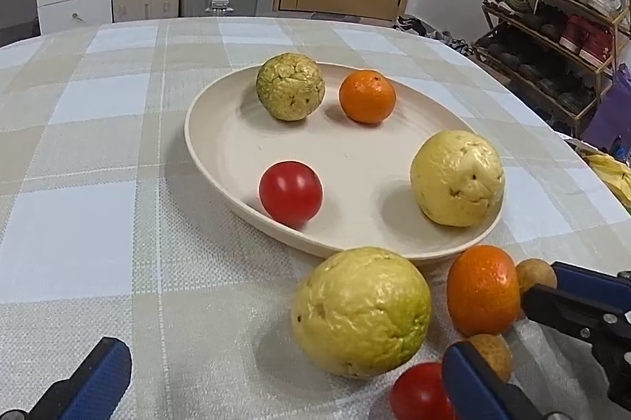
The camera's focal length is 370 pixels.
Query: What does the wrinkled yellow-green fruit seen at (x=361, y=311) measure across in centimeters? Reply in plain English.
Result: Around 5.7 cm, I'd say.
Query: how far the shoe rack seen at (x=520, y=26) from the yellow fruit seen at (x=493, y=346)
In centimeters, please. Reply in plain English.
Result: Best guess: 200.6 cm.
Query: what depth is the yellow fruit seen at (x=493, y=346) at
In centimeters, please. Reply in plain English.
Result: Approximately 14.7 cm.
